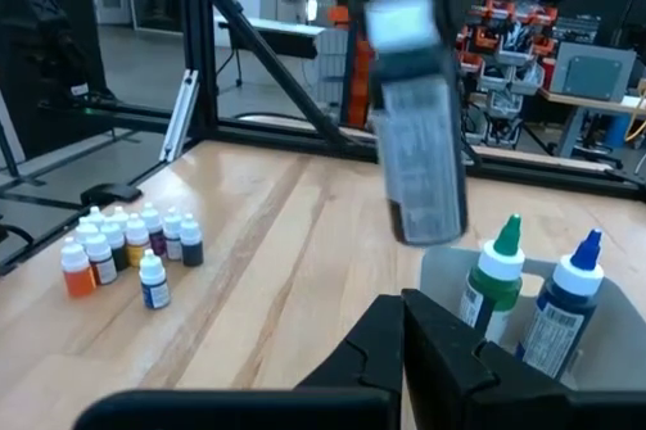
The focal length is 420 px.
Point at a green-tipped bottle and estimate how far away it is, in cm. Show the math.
Position in the image: (493, 280)
Edge pixels: (476, 266), (521, 284)
Span in the image = √((521 − 476)² + (284 − 266)²) = 48 px
Real span ≈ 3.1 cm
Distance from the camera = focal length × real span / span in the image = 420 × 3.1 / 48 = 27.1 cm
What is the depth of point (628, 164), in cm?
331.2
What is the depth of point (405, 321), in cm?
8.7
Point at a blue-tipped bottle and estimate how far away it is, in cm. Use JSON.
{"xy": [565, 303], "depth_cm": 26.4}
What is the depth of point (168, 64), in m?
4.071
